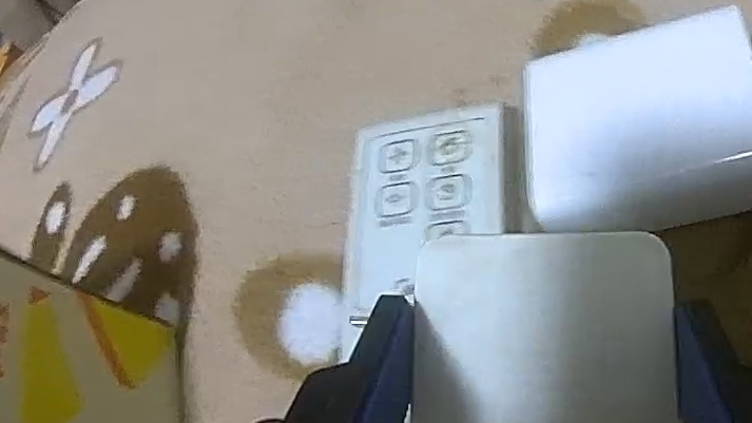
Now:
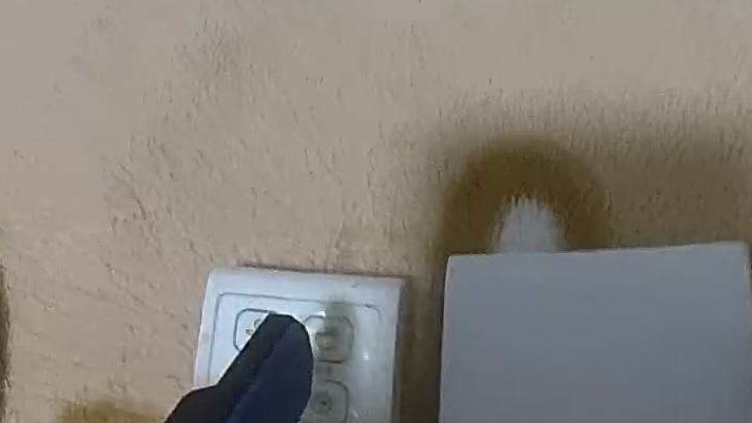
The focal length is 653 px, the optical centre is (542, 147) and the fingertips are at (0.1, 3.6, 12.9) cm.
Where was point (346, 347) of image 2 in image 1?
[464, 149]
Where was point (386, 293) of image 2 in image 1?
[491, 110]
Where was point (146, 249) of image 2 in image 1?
[306, 142]
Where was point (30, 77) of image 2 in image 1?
[190, 66]
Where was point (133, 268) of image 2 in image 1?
[298, 158]
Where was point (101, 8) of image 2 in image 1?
[238, 5]
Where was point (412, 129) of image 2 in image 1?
[499, 10]
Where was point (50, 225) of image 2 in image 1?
[223, 154]
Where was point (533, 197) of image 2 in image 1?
[593, 32]
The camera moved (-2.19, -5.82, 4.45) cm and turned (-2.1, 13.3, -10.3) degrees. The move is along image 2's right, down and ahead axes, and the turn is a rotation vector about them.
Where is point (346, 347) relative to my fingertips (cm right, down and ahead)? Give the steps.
In image 1: (464, 149)
Lens distortion: large, but it has little effect on this depth
With the camera's turn undone = (464, 149) rotated by (2.1, -13.3, 10.3) degrees = (307, 96)
Parallax in y = 96 − 347 = -251 px
Pixels from centre = 96 − 147 = -51 px
Depth = (focal length × move down − pixels from centre × move ahead) ÷ parallax = (653 × (-5.82) − (-51) × 4.45) ÷ (-251) = (-3800.46 − (-226.95)) ÷ (-251) = -3573.51 ÷ (-251) = 14.2 cm
Right of the camera ≈ -4.5 cm
Down from the camera ≈ 4.6 cm
From the fingertips = (right, down, depth) − fingertips = (-4.5, 4.6, 14.2) − (0.1, 3.6, 12.9) = (-4.6, 1.0, 1.3) cm
Between the fingers? maybe
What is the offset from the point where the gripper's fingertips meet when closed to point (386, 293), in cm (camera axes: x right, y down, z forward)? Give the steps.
In image 1: (491, 110)
Lens distortion: small
With the camera's turn undone = (491, 110) rotated by (2.1, -13.3, 10.3) degrees = (343, 61)
Parallax in y = 61 − 293 = -232 px
Pixels from centre = 61 − 147 = -86 px
Depth = (focal length × move down − pixels from centre × move ahead) ÷ parallax = (653 × (-5.82) − (-86) × 4.45) ÷ (-232) = (-3800.46 − (-382.7)) ÷ (-232) = -3417.76 ÷ (-232) = 14.7 cm
Right of the camera = (x − centre x) × depth ÷ focal length = (386 − 542) × 14.7 ÷ 653 = -3.5 cm
Down from the camera = (y − centre y) × depth ÷ focal length = (293 − 147) × 14.7 ÷ 653 = 3.3 cm
From the fingertips = (right, down, depth) − fingertips = (-3.5, 3.3, 14.7) − (0.1, 3.6, 12.9) = (-3.6, -0.3, 1.8) cm
Between the fingers? no
